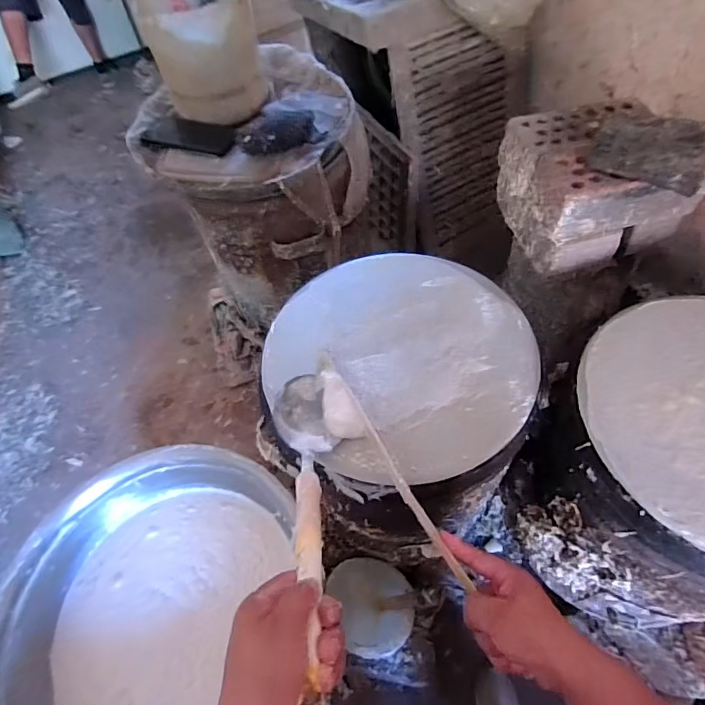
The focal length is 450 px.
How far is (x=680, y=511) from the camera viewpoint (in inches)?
18.52

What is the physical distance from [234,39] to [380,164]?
0.539 meters

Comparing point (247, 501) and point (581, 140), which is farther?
point (247, 501)

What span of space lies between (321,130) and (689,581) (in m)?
0.886

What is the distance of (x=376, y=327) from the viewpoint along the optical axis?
0.646 metres

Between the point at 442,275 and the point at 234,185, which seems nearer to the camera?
the point at 442,275

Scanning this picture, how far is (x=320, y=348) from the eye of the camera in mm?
632

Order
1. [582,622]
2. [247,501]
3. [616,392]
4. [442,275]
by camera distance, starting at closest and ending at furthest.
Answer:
[616,392]
[442,275]
[247,501]
[582,622]

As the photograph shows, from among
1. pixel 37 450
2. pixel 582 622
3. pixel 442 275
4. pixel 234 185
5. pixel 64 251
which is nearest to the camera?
pixel 442 275

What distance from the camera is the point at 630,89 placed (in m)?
0.939

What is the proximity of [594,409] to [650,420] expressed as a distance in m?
0.062

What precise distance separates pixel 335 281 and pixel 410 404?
24.6 centimetres

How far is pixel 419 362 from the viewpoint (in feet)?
1.984

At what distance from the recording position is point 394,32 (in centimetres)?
93.3

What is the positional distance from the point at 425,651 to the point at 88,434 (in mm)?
1288

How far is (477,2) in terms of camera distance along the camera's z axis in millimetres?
902

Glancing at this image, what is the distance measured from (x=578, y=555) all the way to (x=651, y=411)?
25.5 cm

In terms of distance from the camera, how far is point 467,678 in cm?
107.6

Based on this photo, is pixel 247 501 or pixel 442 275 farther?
pixel 247 501

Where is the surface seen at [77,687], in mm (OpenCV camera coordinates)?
(-442, 541, 733)

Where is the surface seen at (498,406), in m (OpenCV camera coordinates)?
(0.184, 0.068, 0.561)

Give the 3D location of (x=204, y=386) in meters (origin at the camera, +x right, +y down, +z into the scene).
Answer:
(-0.537, 0.126, 1.675)

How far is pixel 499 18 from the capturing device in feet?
3.117
